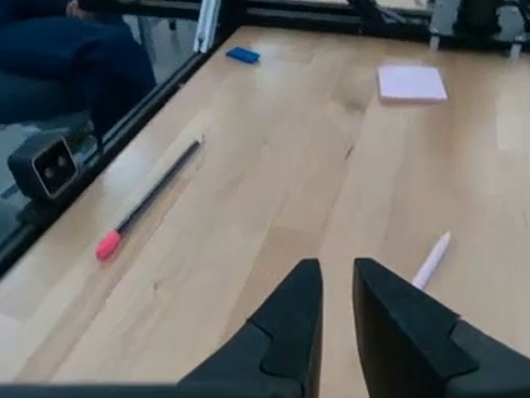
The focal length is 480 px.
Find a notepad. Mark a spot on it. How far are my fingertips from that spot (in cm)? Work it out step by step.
Where the fingertips would meet: pixel (336, 281), depth: about 10.9 cm
Notepad: pixel (410, 83), depth: about 59.0 cm
Forward = object depth - fingertip depth = 59.0 - 10.9 = 48.1 cm
Right of the fingertips: about 13.7 cm
Down from the fingertips: about -16.4 cm
Distance = sqrt(forward^2 + right^2 + down^2) = sqrt(48.1^2 + 13.7^2 + (-16.4)^2) = 52.6 cm
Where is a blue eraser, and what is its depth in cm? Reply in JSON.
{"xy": [240, 53], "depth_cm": 66.2}
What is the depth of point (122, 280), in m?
0.38
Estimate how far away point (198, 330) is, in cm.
33.8
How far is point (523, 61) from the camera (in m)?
0.63
